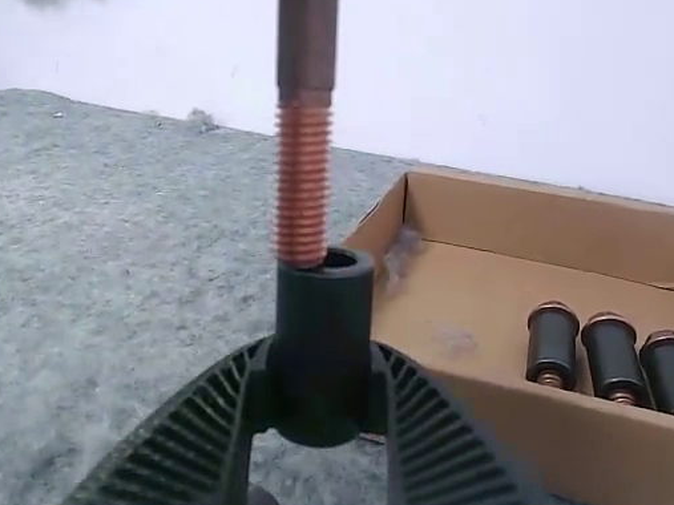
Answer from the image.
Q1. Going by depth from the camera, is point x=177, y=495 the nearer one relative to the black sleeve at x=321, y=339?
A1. Yes

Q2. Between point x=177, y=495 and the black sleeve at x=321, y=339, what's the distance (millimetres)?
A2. 35

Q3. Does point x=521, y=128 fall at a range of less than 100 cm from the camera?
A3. Yes

